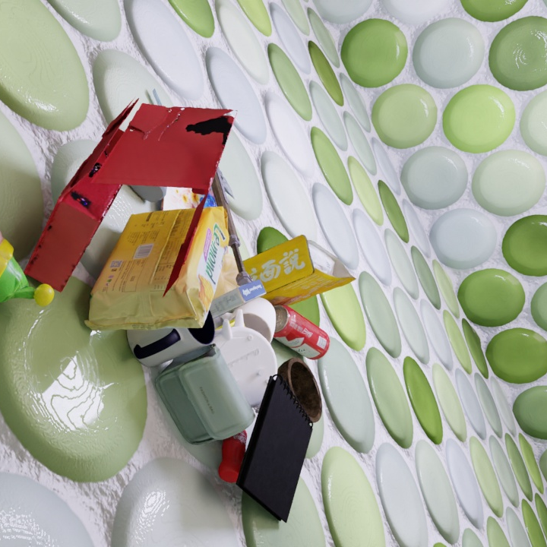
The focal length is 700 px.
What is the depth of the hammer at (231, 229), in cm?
122.0
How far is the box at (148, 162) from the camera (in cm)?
84.0
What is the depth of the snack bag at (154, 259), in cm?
95.4
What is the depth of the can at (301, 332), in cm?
137.3
